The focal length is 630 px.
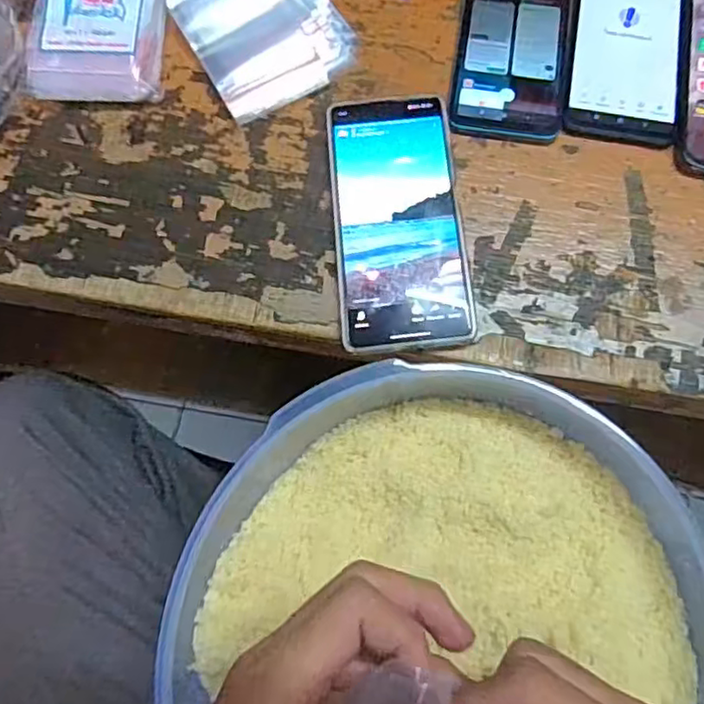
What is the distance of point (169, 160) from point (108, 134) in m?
0.046

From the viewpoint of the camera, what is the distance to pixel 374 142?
396mm

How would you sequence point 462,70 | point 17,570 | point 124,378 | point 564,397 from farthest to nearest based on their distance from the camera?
1. point 124,378
2. point 17,570
3. point 462,70
4. point 564,397

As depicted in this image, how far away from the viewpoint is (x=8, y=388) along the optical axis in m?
0.513

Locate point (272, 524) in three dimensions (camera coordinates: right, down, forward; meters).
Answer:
(-0.046, 0.102, 0.413)

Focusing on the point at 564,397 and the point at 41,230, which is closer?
the point at 564,397

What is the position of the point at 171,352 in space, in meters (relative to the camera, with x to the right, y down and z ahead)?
(-0.315, -0.007, 1.182)

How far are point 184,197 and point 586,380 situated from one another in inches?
10.89

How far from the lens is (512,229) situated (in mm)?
388

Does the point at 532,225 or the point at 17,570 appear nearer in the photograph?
the point at 532,225

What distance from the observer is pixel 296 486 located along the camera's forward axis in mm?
426

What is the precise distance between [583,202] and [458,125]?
0.316 feet

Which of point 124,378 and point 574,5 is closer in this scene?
point 574,5

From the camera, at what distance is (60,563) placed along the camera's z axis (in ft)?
1.598

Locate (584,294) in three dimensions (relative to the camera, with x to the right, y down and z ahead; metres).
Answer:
(0.144, -0.036, 0.376)

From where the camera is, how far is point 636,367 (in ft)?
1.196

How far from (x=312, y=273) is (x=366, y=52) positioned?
0.166m

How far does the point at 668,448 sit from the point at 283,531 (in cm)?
59.8

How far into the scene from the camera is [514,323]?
376mm

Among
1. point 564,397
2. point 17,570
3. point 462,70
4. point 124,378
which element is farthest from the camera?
point 124,378

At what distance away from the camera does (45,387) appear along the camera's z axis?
0.525 m

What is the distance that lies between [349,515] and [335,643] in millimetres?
174

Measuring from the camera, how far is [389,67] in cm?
41.8
